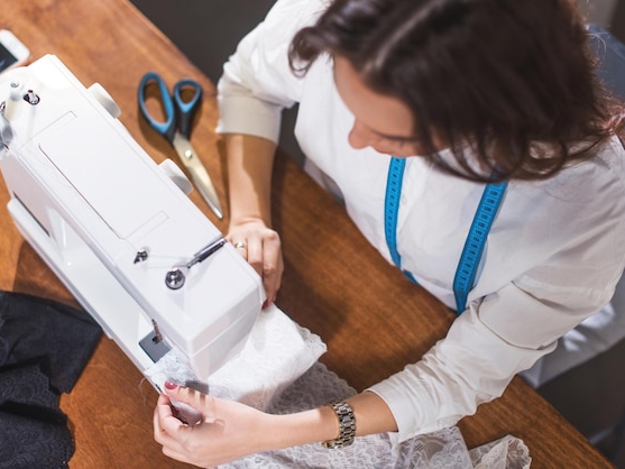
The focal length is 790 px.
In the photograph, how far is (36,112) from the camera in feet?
3.30

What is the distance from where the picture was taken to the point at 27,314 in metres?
1.26

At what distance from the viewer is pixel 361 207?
1.34 m

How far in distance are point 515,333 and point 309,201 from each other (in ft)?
1.43

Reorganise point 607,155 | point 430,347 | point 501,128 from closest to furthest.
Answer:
point 501,128 < point 607,155 < point 430,347

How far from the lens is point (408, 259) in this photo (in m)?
1.33

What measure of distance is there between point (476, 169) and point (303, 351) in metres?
0.37

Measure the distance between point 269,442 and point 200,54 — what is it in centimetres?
164

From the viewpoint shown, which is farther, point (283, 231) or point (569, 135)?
point (283, 231)

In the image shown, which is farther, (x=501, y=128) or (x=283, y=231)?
(x=283, y=231)

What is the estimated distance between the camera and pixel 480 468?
1232 mm

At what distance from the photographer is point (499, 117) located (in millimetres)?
875

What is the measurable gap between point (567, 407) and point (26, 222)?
175cm

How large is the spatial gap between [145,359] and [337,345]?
0.32m

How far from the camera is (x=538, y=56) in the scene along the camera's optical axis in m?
0.86

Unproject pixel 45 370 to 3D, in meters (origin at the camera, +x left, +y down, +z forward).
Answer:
(0.42, 0.22, 1.24)

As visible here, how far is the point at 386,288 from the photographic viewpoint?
1358 millimetres

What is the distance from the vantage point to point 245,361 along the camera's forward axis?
117 centimetres

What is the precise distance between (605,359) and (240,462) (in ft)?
5.31

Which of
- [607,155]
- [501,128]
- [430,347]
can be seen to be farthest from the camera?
[430,347]

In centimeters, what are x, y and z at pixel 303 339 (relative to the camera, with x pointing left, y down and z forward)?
(1, 16, 120)

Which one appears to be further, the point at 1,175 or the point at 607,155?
the point at 1,175

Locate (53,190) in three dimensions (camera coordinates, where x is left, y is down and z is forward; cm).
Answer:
(32, -6, 98)
